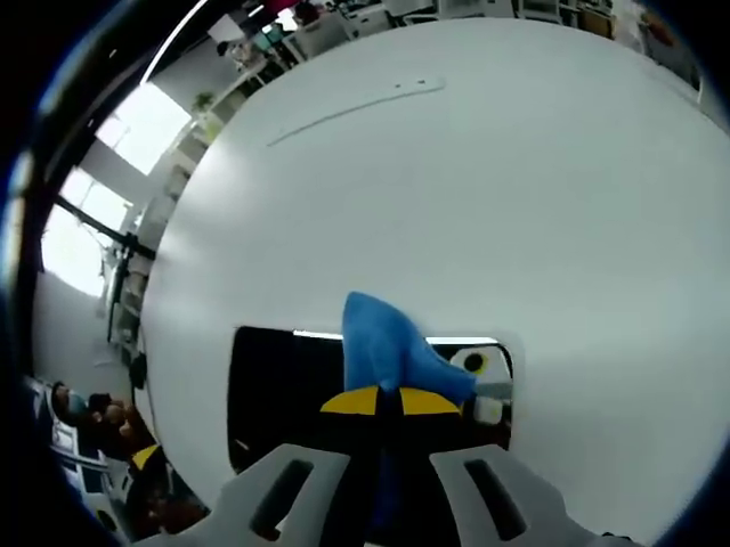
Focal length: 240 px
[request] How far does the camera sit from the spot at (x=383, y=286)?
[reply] ~0.164 meters
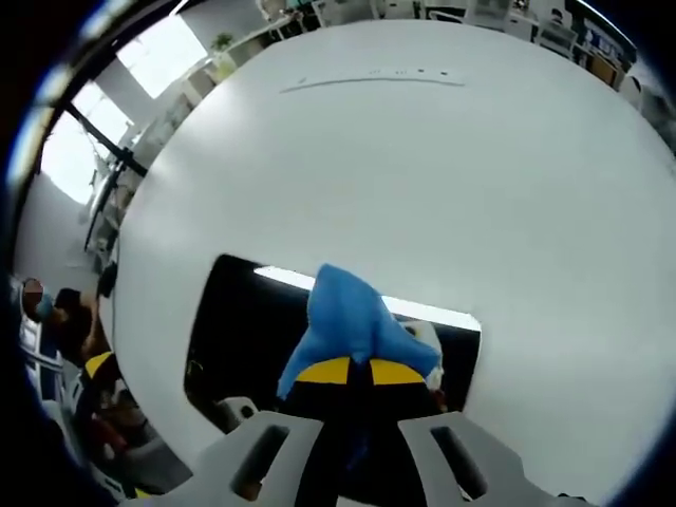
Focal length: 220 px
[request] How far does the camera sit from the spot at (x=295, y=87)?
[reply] ~0.292 meters
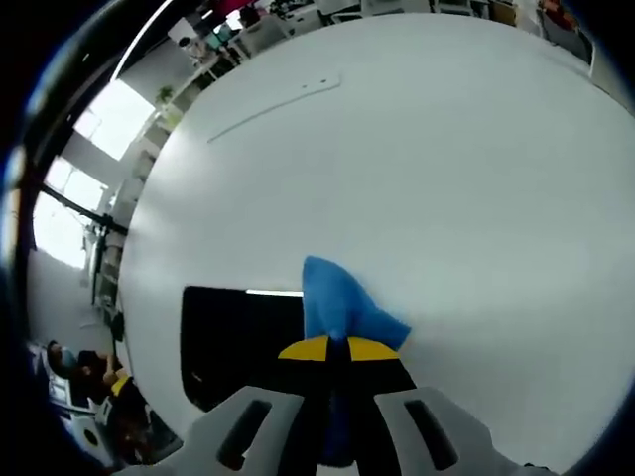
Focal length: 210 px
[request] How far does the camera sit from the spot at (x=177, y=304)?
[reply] ~0.228 meters
